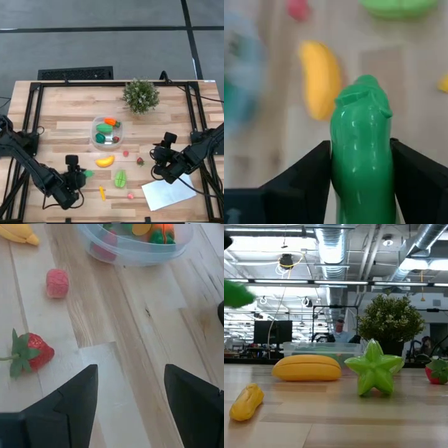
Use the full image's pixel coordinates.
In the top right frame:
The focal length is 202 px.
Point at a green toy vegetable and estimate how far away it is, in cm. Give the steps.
Location: (361, 143)
Edges: (330, 152), (391, 148)
Size in the image = √((391 − 330)² + (152 − 148)²) = 61 px
Physical size ≈ 2.7 cm
Distance = focal length × physical size ÷ size in the image = 202 × 2.7 ÷ 61 = 8.9 cm
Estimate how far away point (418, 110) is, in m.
0.182
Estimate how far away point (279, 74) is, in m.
0.257
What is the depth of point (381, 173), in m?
0.082
